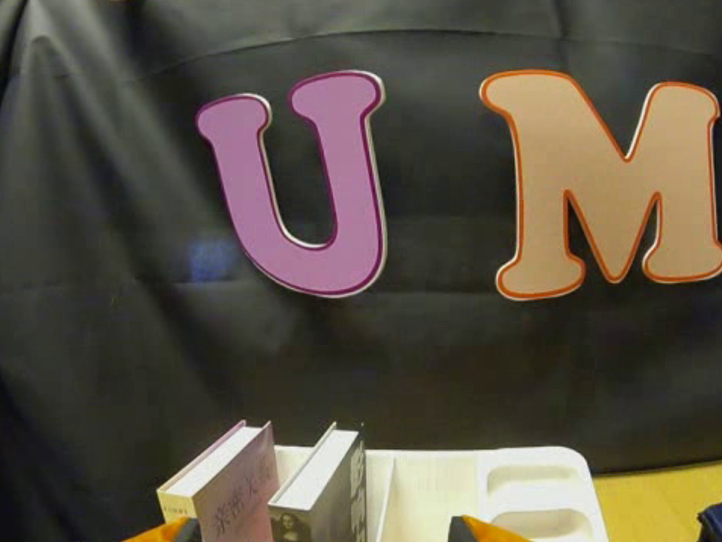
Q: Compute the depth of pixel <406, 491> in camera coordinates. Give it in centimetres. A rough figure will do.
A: 44 centimetres
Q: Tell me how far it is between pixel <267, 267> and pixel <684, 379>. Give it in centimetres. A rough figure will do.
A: 62 centimetres
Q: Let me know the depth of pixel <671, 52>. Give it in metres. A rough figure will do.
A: 0.50 metres
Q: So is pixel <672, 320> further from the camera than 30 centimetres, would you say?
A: yes
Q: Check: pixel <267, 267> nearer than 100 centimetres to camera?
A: yes
